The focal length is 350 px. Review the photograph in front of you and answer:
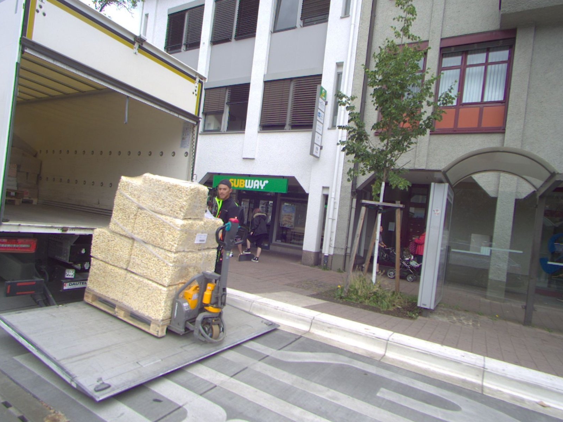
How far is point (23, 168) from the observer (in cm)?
771

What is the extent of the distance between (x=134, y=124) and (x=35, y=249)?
3.22 metres

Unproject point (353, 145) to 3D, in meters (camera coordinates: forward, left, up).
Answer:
(6.37, -1.31, 1.15)

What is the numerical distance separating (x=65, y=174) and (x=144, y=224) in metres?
5.14

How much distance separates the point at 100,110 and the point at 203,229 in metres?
4.77

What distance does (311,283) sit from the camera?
7.90 m

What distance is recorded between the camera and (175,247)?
3420mm

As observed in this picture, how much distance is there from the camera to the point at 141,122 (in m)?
6.28

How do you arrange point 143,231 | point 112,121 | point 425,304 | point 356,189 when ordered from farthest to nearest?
point 356,189, point 112,121, point 425,304, point 143,231

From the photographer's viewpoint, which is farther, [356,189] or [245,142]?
[245,142]

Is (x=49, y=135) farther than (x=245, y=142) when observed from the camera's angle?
No

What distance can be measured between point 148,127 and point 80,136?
2.17 metres

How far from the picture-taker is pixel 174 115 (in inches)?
204

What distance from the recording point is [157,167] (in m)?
5.98

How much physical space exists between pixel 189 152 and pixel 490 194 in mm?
7221

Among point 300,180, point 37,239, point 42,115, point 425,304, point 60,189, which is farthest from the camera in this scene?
point 300,180

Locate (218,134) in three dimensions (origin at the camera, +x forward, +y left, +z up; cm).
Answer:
(1307, 238, 274)

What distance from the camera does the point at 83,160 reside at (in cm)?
713

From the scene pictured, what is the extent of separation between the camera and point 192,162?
18.1 feet

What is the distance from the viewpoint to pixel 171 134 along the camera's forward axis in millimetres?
5866

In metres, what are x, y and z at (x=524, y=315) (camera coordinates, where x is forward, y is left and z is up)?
(7.04, -4.89, -2.04)

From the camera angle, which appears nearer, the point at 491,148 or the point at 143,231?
the point at 143,231

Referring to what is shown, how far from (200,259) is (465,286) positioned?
29.1 ft
